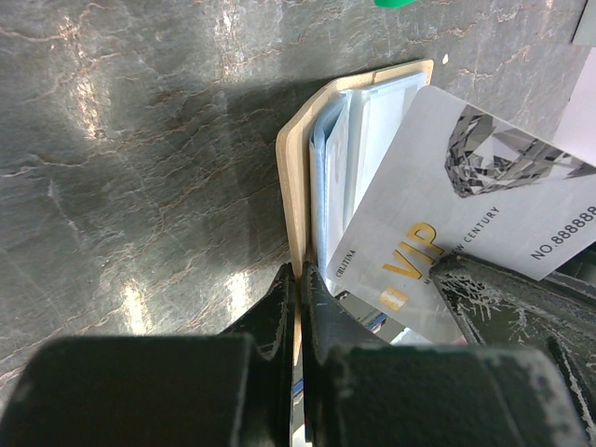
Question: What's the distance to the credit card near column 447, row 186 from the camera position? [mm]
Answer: Around 106 mm.

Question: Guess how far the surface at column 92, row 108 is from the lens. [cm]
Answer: Around 10.0 cm.

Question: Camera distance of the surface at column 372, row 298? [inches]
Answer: Around 5.7 in.

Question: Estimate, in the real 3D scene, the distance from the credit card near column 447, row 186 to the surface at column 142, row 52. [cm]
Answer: Around 9.6 cm.

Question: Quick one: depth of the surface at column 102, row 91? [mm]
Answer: Around 100 mm.

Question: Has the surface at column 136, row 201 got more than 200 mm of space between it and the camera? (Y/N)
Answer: N.

